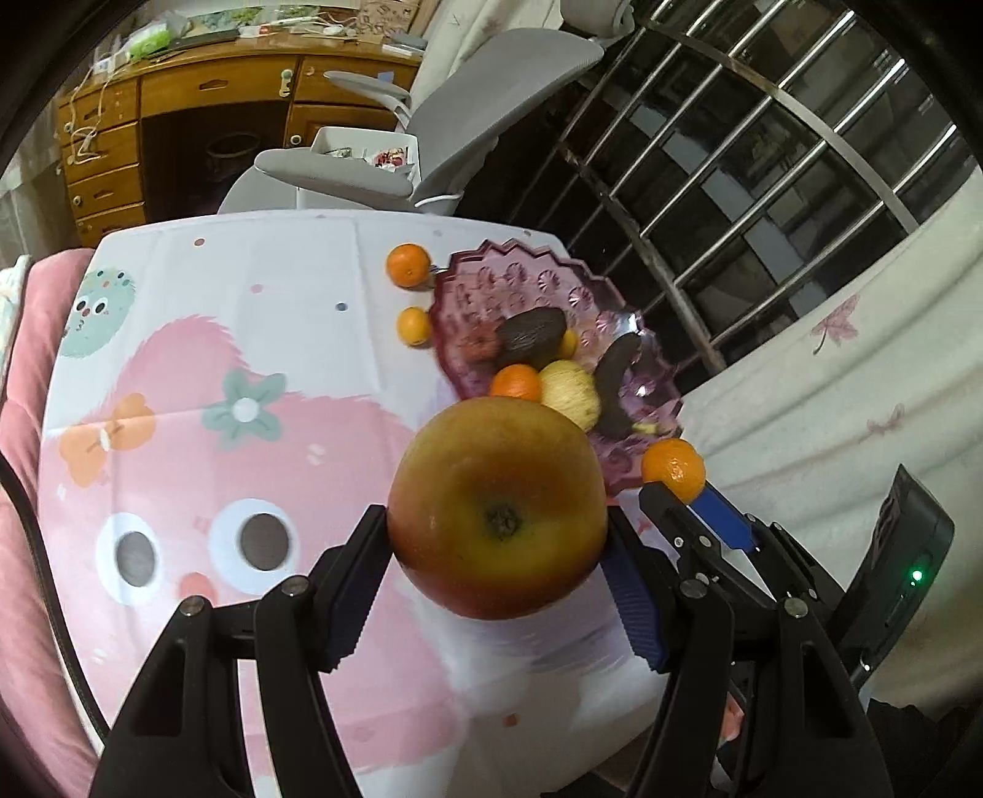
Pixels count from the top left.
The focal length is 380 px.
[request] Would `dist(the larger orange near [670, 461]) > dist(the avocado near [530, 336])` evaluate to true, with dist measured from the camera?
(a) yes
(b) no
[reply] b
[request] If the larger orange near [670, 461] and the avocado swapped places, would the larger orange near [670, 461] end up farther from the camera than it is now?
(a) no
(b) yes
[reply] b
